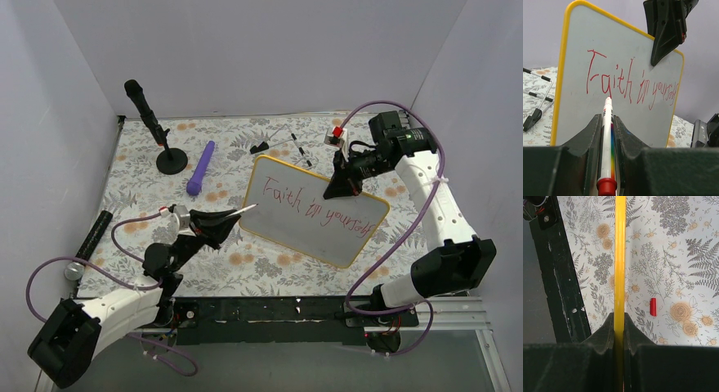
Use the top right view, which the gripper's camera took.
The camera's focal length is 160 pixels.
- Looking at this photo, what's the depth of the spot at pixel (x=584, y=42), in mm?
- Roughly 209 mm from the viewpoint.
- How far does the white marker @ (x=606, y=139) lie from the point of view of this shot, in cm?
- I'd estimate 10.7 cm.
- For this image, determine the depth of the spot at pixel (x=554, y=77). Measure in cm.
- Looks like 69.8 cm.
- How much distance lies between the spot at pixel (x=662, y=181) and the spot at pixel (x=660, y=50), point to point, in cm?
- Roughly 32.5 cm in a straight line.
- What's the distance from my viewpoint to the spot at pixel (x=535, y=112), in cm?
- It's roughly 40.5 cm from the lens.
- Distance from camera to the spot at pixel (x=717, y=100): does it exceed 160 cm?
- no
